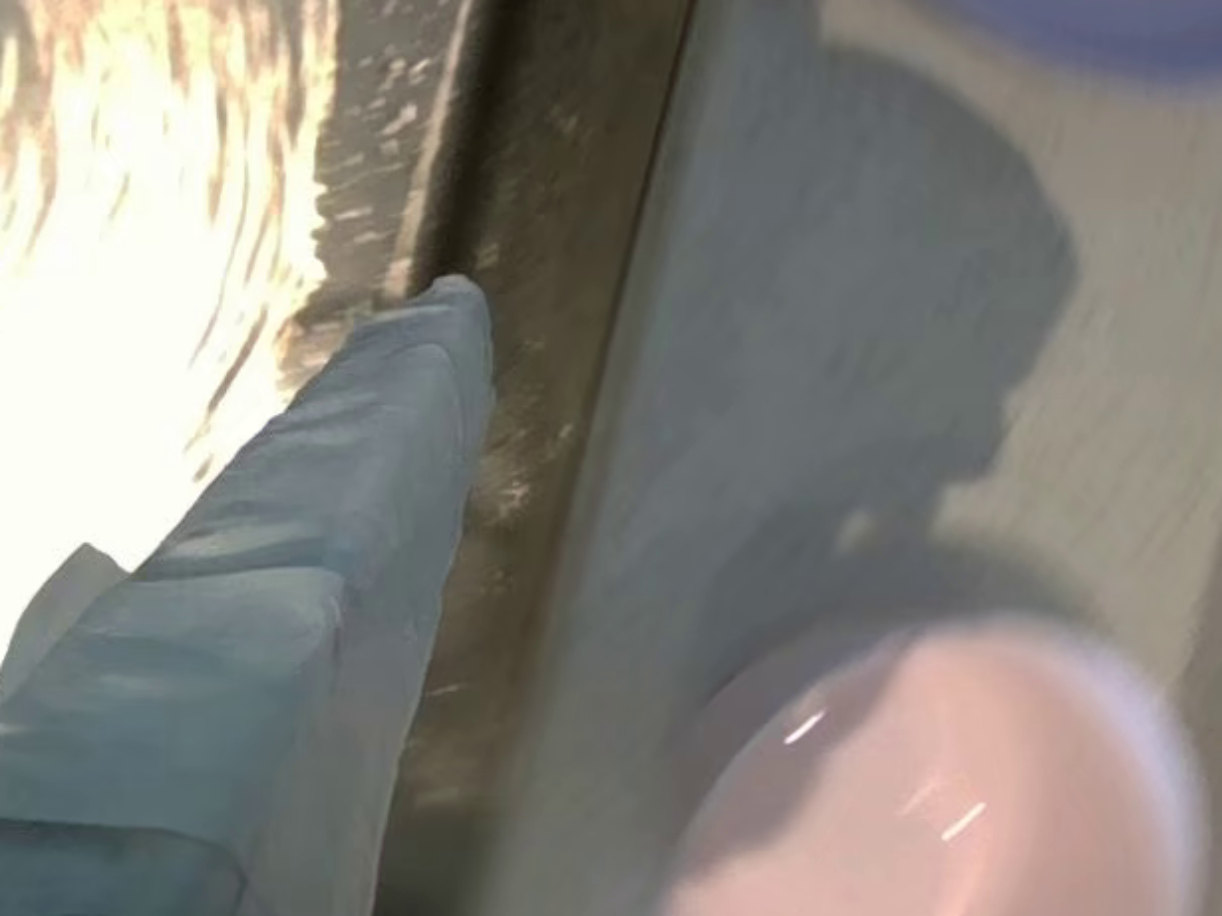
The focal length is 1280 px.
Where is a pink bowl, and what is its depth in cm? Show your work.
Location: (930, 849)
Endpoints: (684, 829), (1202, 856)
Size in pixels = √((1202 − 684)² + (856 − 829)²) = 519 px
True size ≈ 12.3 cm
Distance = focal length × true size ÷ size in pixels = 1280 × 12.3 ÷ 519 = 30.3 cm
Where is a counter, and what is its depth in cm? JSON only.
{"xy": [1117, 305], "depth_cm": 31.7}
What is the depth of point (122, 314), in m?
0.437
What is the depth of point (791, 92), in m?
0.285
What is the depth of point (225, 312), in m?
0.449
